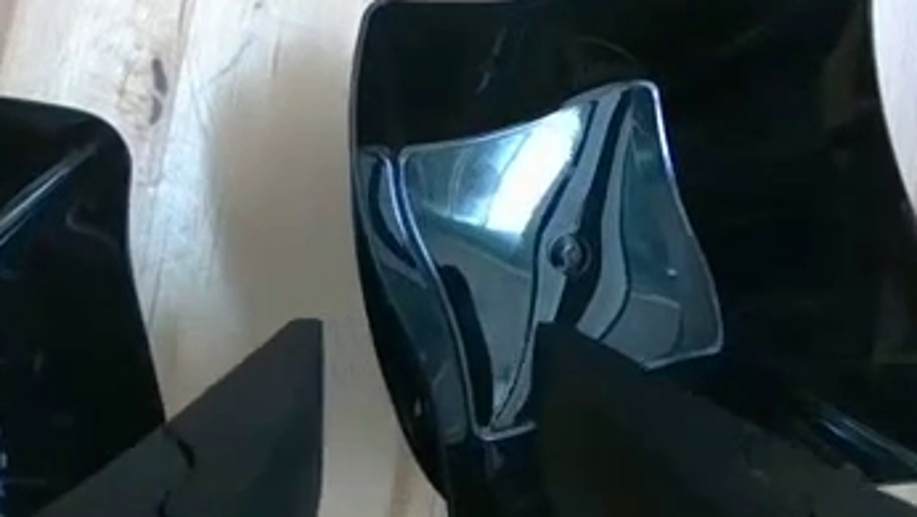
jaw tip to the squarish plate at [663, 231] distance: 1.8 inches
